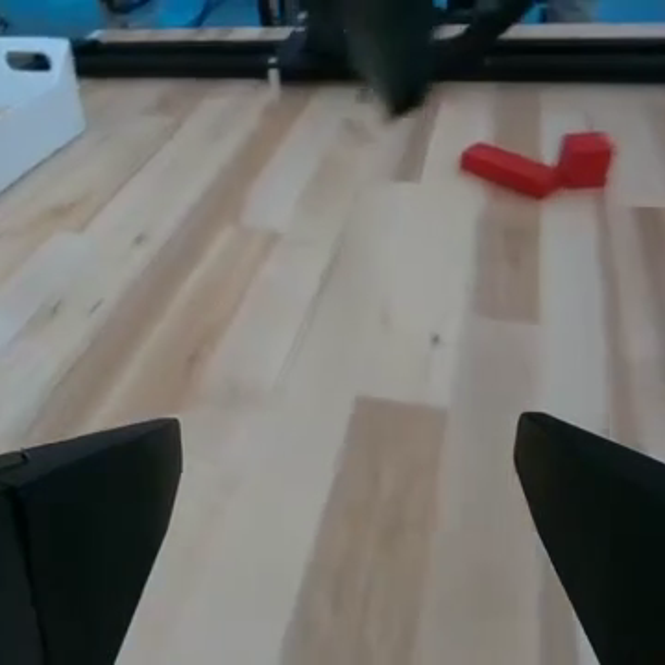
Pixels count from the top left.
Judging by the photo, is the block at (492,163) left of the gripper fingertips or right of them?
right
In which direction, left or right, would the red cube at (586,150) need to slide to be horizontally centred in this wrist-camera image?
left
